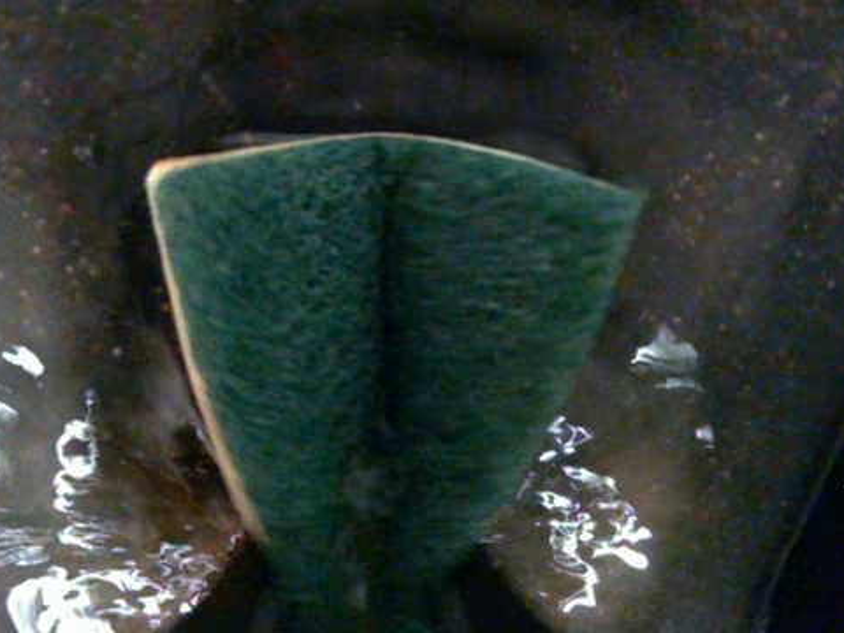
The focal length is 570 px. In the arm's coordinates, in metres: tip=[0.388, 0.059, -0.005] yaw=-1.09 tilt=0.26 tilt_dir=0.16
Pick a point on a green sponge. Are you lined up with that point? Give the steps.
Green sponge: at (384, 334)
Going straight down, the gripper lands at: (355, 508)
Error right in the picture ≈ 0.004 m
Error up in the picture ≈ 0.032 m
Picture right, in the arm's axes = (cos(yaw), sin(yaw)) = (cos(-1.09), sin(-1.09)) = (0.462, -0.887)
Picture up, in the arm's axes = (-sin(yaw), cos(yaw)) = (0.887, 0.462)
Move = error right · picture right + error up · picture up = 0.004 · (0.462, -0.887) + 0.032 · (0.887, 0.462) = (0.030, 0.011) m
New position = tip + move = (0.388, 0.059) + (0.030, 0.011) = (0.418, 0.070) m
Length of the move = √(0.030² + 0.011²) = 0.032 m
Lined up (within 0.02 m)? 0.032 ≥ 0.02, so no
